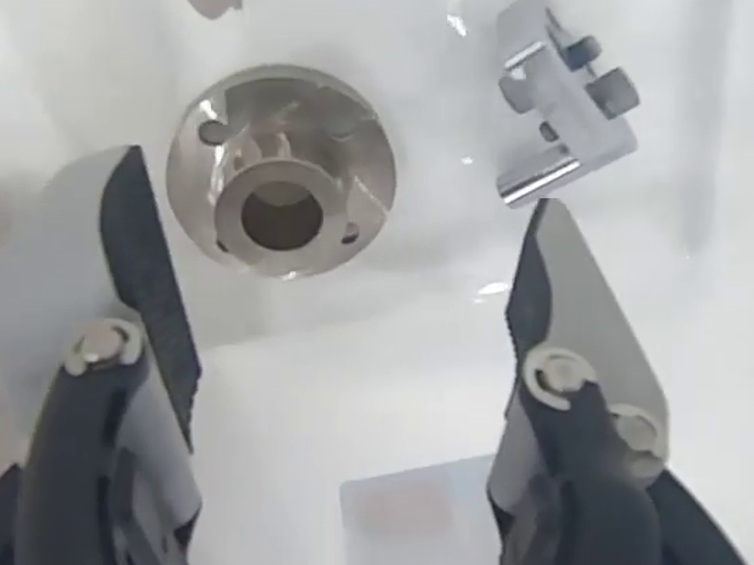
The round metal hub at [277, 160] is at a depth of 139mm.
The span of the round metal hub at [277, 160] from edge to edge is 49mm.
